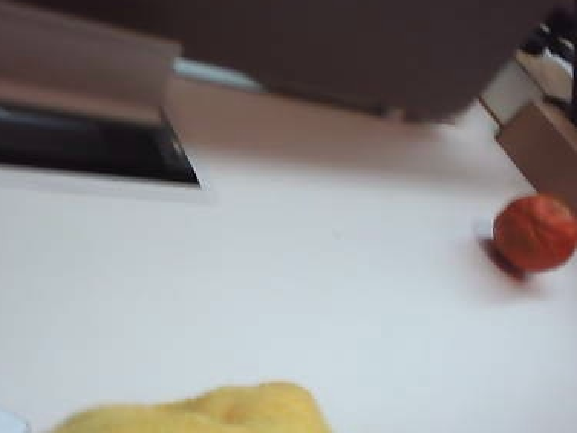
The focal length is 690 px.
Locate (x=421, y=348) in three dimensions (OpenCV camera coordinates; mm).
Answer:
(104, 104, 547)

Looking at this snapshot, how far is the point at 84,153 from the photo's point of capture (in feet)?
1.66

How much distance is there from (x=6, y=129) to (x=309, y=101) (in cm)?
36.9

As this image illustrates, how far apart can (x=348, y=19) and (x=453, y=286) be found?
0.27 metres

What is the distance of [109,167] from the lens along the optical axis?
0.51m

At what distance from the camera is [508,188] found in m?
0.88

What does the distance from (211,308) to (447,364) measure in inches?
8.09

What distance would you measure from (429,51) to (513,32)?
105mm

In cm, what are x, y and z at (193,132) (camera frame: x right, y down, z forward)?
(-8.2, -7.2, 60.1)

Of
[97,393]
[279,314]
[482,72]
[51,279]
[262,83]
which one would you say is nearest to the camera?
[97,393]

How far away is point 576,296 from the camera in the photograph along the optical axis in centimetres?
76.1

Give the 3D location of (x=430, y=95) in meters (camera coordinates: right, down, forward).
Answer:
(0.165, -0.140, 0.837)

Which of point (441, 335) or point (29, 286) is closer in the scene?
point (29, 286)

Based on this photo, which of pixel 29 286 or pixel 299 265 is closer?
pixel 29 286

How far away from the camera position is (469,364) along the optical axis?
22.22 inches

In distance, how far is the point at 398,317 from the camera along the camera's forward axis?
0.56 metres

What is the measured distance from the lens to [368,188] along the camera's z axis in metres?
0.69

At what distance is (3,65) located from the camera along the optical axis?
1.670ft

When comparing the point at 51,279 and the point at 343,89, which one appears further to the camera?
the point at 343,89

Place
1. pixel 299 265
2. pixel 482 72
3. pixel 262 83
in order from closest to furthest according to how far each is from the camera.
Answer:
pixel 299 265
pixel 262 83
pixel 482 72

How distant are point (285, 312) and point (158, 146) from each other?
17.6 cm

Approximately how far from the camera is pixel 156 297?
17.20 inches

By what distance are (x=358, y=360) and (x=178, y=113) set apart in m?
0.27
